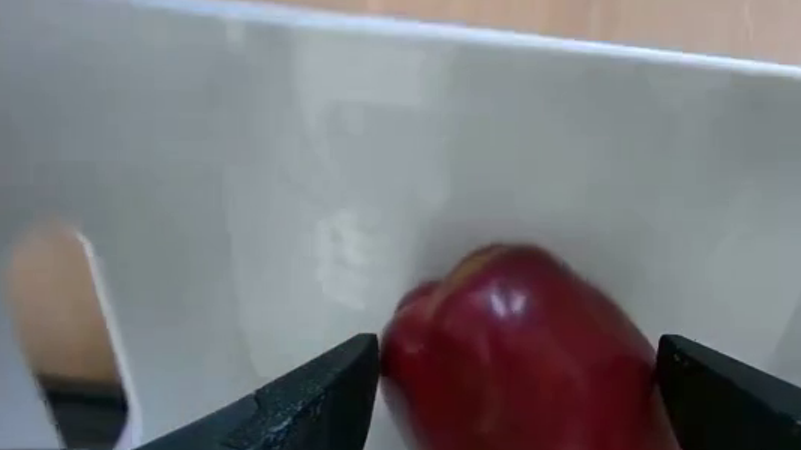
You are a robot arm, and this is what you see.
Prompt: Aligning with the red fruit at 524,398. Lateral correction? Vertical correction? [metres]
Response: Just 0.001 m right and 0.004 m down.

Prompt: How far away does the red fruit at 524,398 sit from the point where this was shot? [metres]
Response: About 0.100 m from the camera.

